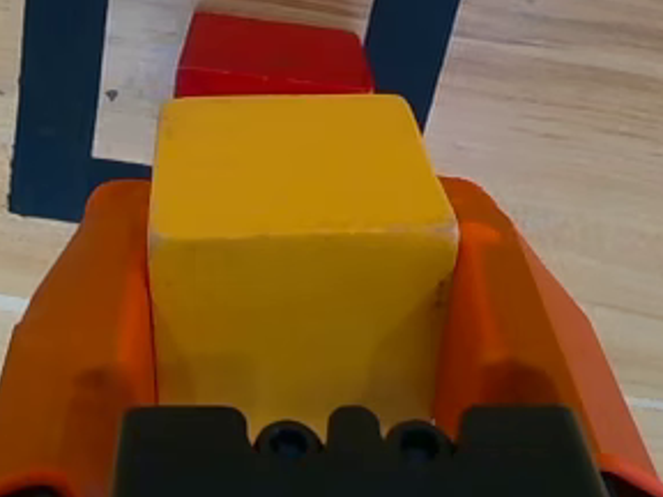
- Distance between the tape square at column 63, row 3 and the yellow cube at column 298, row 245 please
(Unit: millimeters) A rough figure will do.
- 122 millimeters
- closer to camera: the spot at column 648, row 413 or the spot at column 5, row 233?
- The spot at column 5, row 233
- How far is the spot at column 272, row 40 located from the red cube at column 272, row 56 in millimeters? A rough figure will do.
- 12 millimeters
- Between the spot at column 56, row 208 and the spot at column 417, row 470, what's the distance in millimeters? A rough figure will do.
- 176 millimeters
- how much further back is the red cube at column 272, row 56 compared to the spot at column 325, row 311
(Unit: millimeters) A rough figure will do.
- 64 millimeters
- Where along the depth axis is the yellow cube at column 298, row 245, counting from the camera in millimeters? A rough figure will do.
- 117 millimeters
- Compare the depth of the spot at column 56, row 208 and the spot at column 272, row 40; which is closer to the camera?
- The spot at column 272, row 40
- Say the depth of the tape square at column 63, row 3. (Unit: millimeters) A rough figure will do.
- 206 millimeters
